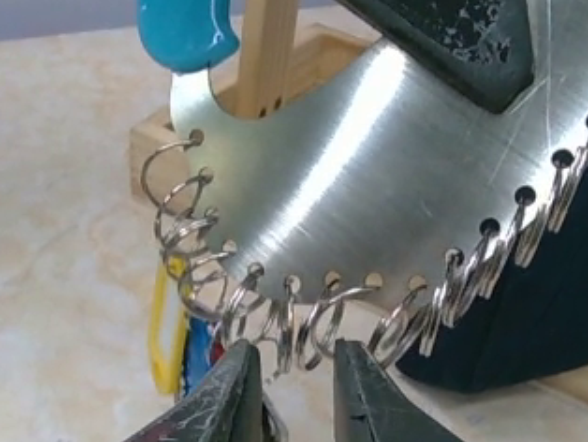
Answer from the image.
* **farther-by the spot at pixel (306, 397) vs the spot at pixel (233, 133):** 19 centimeters.
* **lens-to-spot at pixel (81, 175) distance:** 49 centimeters.
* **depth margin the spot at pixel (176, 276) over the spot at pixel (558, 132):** 4 centimeters.
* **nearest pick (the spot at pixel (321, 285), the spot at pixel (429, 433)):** The spot at pixel (429, 433).
